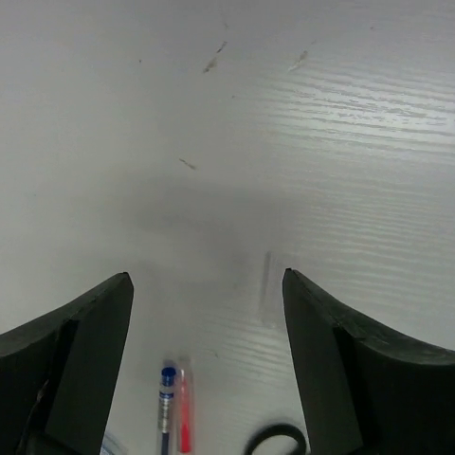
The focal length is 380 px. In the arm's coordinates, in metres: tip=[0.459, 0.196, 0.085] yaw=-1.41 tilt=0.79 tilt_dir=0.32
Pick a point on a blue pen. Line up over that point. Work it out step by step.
Blue pen: pixel (168, 373)
Where the gripper would land: (225, 256)
Gap right in the picture ≈ -0.034 m
Gap up in the picture ≈ -0.068 m
Picture right, in the arm's axes = (cos(yaw), sin(yaw)) = (cos(-1.41), sin(-1.41)) = (0.160, -0.987)
Picture up, in the arm's axes = (-sin(yaw), cos(yaw)) = (0.987, 0.160)
Move = gap right × picture right + gap up × picture up = -0.034 × (0.160, -0.987) + (-0.068) × (0.987, 0.160) = (-0.073, 0.023) m
Target = tip + move = (0.459, 0.196) + (-0.073, 0.023) = (0.386, 0.219) m
Distance to move = √((-0.073)² + 0.023²) = 0.077 m
Already lined up (within 0.02 m)? 0.077 ≥ 0.02, so no
